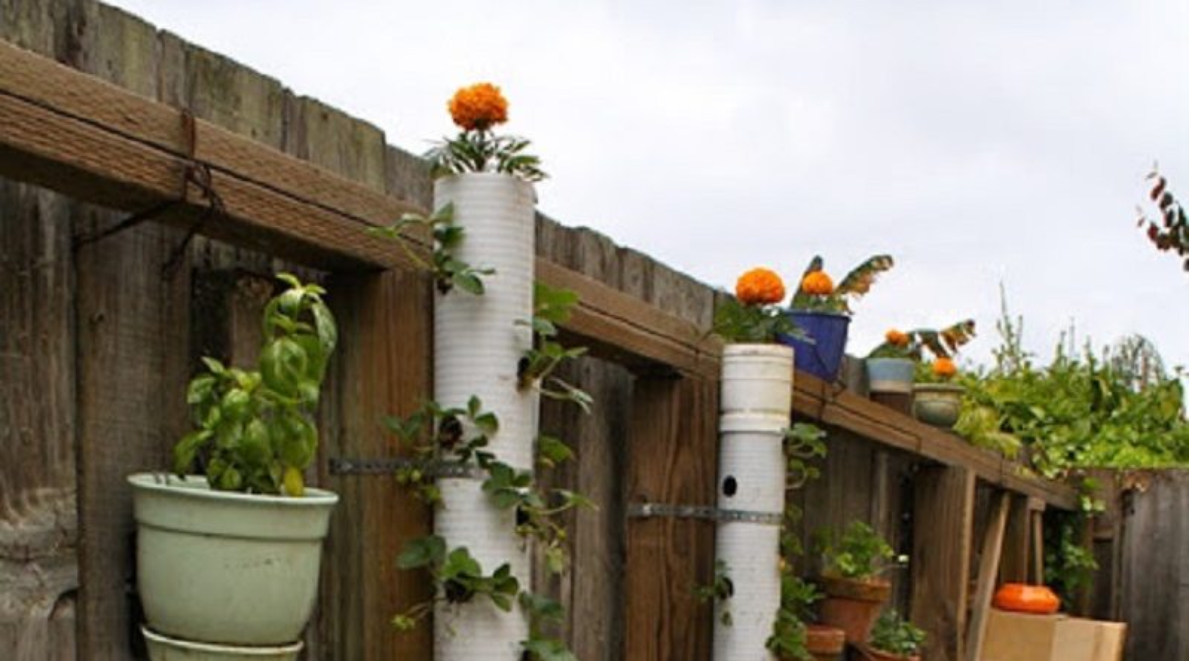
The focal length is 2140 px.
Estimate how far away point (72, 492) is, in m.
2.40
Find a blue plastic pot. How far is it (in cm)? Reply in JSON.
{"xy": [821, 345], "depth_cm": 410.2}
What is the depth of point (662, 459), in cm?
350.3
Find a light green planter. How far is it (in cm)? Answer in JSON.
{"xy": [226, 560], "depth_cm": 235.4}
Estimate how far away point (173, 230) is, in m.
2.53
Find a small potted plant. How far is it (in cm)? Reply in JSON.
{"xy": [241, 498], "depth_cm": 235.2}
